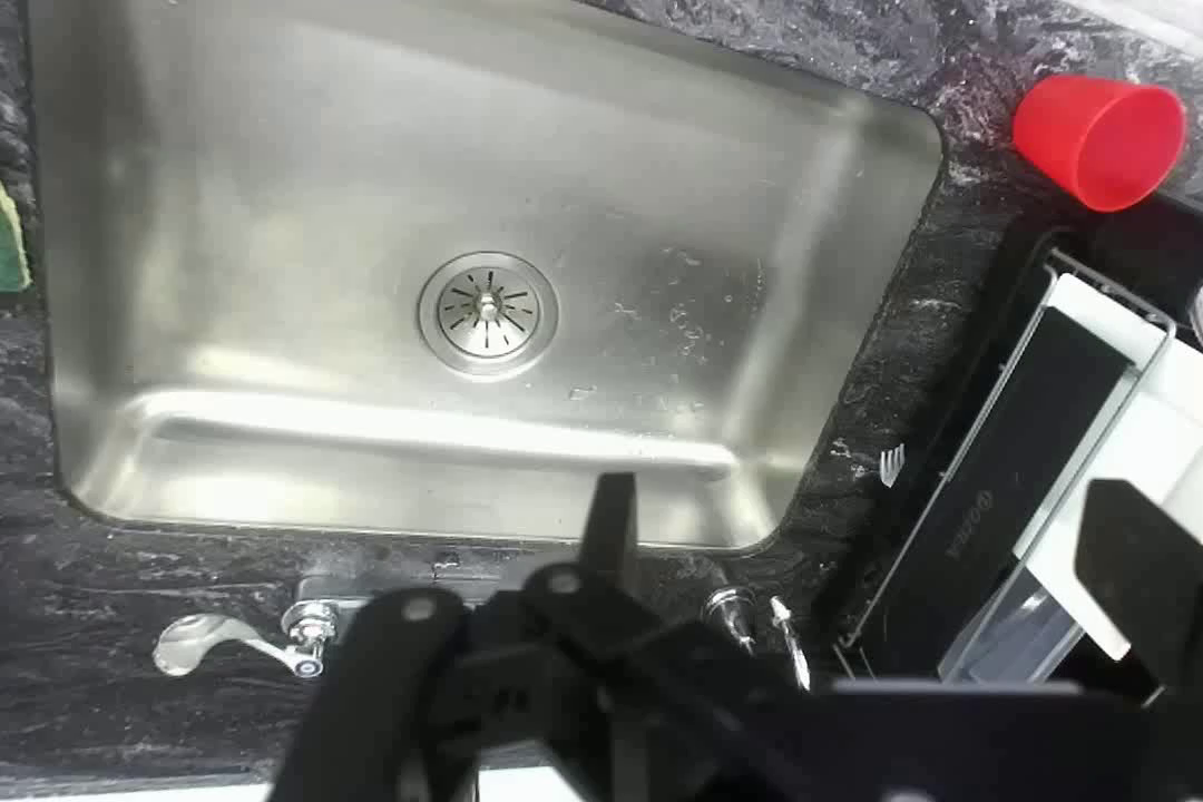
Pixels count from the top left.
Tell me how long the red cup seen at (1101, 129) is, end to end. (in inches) Best guess, 4.1 inches.
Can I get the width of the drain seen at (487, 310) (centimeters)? I'd estimate 11.5 centimeters.
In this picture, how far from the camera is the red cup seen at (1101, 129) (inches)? Maybe 21.0 inches.
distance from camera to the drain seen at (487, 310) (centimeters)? I'd estimate 70.2 centimeters.
